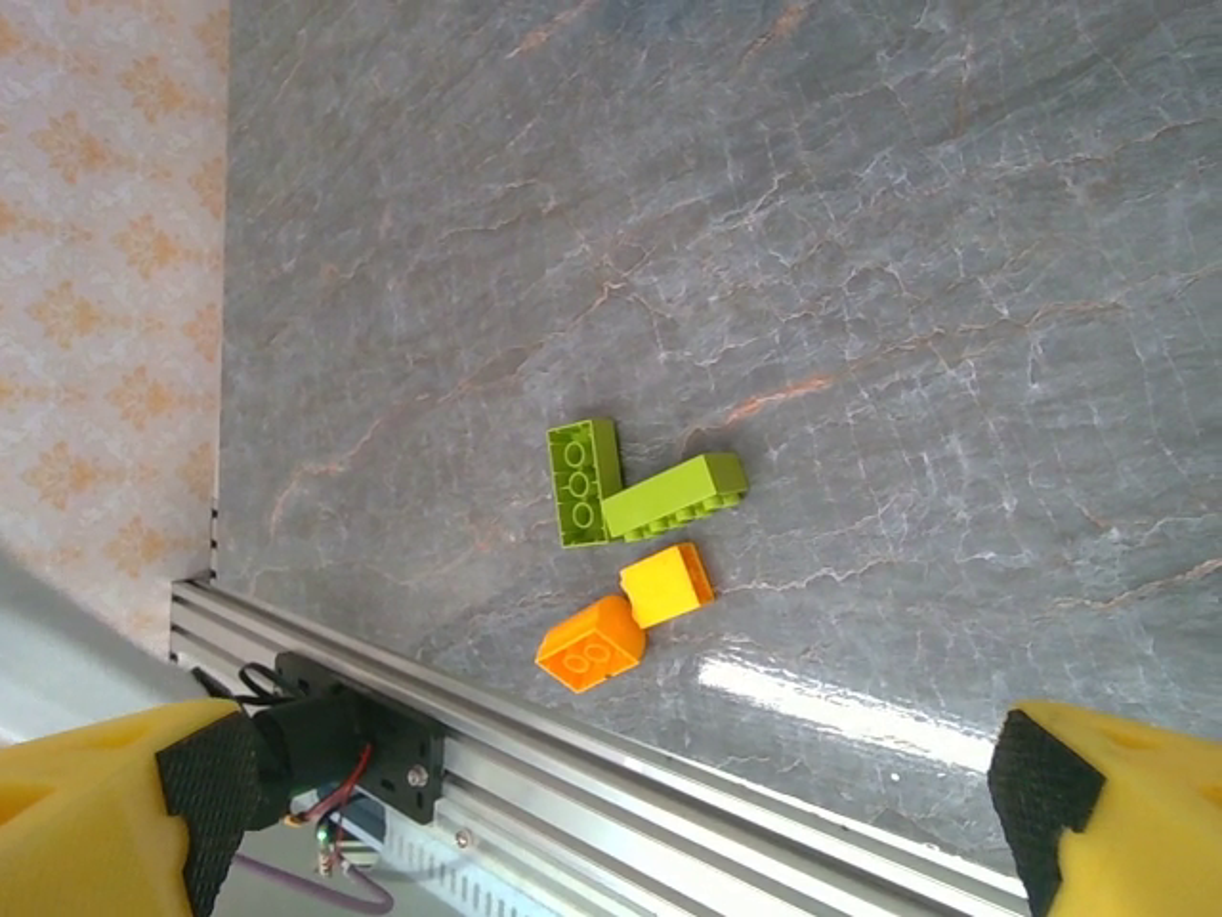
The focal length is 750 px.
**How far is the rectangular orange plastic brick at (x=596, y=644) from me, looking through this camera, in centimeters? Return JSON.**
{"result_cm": 37.5}

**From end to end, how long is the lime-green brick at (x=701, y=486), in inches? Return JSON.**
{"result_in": 2.8}

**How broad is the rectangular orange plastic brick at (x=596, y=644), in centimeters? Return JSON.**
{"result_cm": 3.6}

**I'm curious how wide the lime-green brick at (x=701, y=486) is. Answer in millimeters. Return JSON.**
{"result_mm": 26}

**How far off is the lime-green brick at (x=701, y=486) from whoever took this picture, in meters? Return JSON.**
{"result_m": 0.334}

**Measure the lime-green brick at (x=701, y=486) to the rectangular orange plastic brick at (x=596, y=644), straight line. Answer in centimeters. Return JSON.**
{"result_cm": 10.3}

